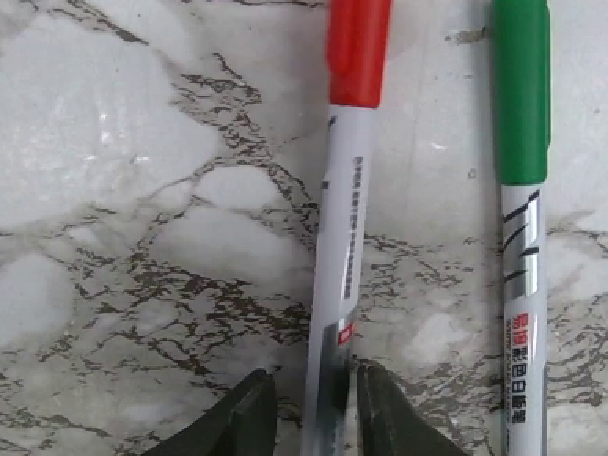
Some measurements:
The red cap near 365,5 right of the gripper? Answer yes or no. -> Yes
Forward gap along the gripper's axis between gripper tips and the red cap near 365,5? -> 41 millimeters
